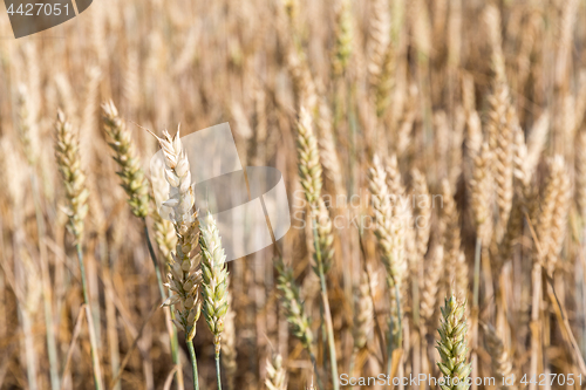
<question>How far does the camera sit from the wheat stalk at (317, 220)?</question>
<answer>~328 millimetres</answer>
